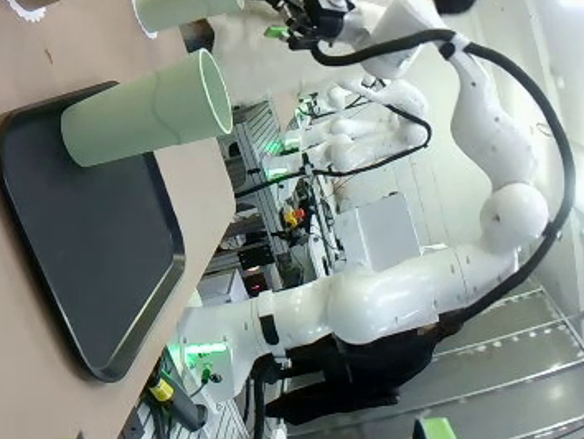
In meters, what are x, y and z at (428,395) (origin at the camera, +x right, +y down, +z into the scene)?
(1.029, 1.310, 4.289)

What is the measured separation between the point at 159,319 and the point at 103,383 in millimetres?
146

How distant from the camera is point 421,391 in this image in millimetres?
4361

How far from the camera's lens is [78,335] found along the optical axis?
50.1 cm

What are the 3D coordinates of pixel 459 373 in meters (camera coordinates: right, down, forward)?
(1.301, 1.183, 4.408)

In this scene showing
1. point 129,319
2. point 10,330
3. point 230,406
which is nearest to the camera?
point 10,330

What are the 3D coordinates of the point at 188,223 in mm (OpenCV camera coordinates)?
(-154, 6, 887)

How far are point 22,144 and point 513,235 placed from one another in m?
0.823

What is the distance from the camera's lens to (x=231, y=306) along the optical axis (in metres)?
1.100

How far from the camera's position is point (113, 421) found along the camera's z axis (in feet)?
1.713

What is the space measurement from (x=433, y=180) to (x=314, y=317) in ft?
15.090

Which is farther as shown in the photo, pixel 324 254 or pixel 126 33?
pixel 324 254

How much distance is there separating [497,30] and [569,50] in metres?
1.256

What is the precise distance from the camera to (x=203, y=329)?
3.530 ft

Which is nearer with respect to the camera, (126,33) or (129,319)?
(129,319)

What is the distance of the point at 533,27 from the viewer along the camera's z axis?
3944mm

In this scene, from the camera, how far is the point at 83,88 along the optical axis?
2.106ft

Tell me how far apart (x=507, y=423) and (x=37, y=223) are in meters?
3.885

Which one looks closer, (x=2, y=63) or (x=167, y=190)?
(x=2, y=63)

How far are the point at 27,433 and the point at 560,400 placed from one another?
13.241ft

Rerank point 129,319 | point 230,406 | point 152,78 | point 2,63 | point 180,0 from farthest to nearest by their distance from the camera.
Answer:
point 230,406, point 180,0, point 129,319, point 152,78, point 2,63

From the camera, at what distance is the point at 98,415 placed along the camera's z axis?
0.498m

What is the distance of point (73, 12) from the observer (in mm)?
653
